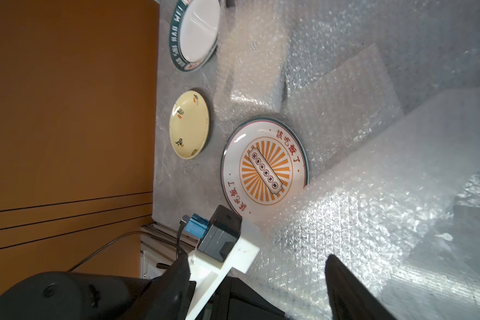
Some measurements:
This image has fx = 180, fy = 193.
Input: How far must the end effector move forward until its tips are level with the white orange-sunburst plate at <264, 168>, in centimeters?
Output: 23.6 cm.
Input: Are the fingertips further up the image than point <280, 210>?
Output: No.
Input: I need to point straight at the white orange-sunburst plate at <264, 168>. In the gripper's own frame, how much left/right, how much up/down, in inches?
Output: Right: 0.4 in; down: 2.9 in.
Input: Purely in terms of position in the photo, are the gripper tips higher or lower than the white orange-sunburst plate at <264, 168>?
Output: Lower.
